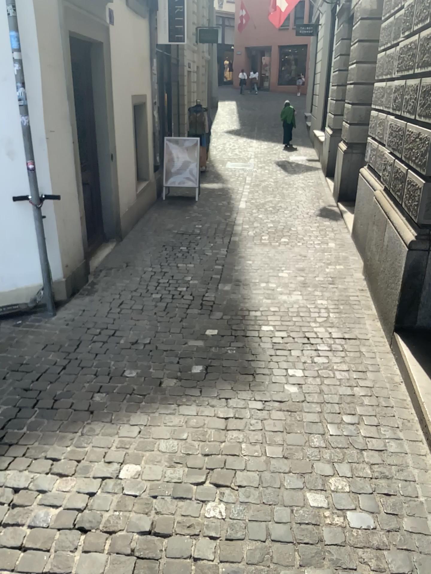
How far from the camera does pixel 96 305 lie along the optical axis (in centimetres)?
420

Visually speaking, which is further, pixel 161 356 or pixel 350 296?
pixel 350 296

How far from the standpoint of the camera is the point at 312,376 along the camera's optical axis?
312 cm

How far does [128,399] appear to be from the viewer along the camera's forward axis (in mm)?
2828

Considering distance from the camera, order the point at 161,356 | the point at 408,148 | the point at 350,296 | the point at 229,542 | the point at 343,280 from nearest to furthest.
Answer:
the point at 229,542, the point at 161,356, the point at 408,148, the point at 350,296, the point at 343,280

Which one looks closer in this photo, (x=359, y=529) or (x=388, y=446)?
(x=359, y=529)

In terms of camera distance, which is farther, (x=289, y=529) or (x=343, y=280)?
(x=343, y=280)

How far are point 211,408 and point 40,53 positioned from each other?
279 cm

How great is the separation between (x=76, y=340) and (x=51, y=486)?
1527 mm

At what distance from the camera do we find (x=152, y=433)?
2518mm

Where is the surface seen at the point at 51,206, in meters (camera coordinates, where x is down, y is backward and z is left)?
(-0.59, -3.80, 1.29)

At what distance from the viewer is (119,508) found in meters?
2.01

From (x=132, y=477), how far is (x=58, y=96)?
297cm

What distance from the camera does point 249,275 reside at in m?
4.99

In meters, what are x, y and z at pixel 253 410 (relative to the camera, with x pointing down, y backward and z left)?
(0.74, -2.74, -0.22)

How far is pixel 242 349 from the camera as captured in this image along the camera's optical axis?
138 inches

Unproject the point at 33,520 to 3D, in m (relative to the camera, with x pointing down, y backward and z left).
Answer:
(0.97, -1.95, 0.73)

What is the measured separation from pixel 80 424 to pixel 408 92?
336 cm

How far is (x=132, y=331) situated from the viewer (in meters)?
3.73

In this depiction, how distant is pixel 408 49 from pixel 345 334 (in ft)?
7.42

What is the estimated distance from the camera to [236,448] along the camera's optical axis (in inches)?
94.8

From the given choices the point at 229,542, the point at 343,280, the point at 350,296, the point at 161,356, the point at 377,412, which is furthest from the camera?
the point at 343,280

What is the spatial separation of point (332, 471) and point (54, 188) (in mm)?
2900
